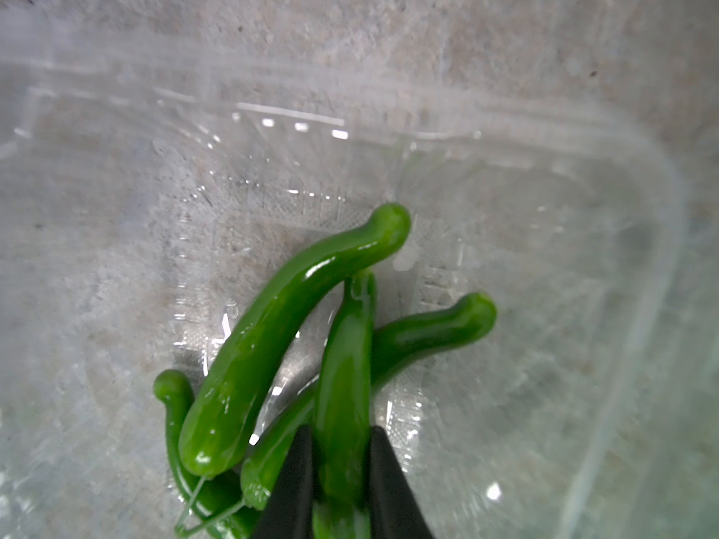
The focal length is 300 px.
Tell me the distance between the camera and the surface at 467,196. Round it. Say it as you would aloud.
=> Ten centimetres
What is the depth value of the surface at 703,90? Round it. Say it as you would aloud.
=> Nine centimetres
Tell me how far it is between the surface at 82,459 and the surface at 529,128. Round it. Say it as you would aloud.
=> Twenty-one centimetres
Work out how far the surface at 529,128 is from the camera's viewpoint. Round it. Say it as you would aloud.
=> Ten centimetres
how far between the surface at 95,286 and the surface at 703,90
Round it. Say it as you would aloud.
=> Twenty-one centimetres
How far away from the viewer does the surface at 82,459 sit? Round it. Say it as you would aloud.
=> Thirteen centimetres
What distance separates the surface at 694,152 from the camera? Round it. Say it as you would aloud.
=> Ten centimetres
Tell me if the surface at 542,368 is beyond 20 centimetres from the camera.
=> No
